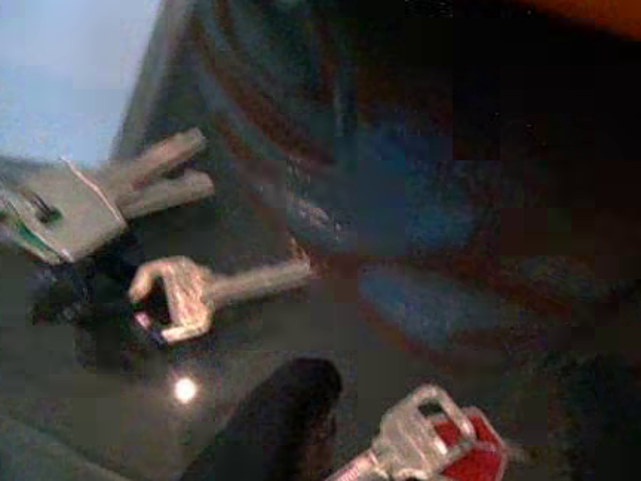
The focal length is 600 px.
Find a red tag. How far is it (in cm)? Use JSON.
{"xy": [480, 471], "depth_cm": 13.9}
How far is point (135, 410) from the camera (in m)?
0.144
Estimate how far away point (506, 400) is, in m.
0.153
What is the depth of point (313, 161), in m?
0.174
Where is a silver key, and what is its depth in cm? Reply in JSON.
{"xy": [195, 293], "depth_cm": 15.0}
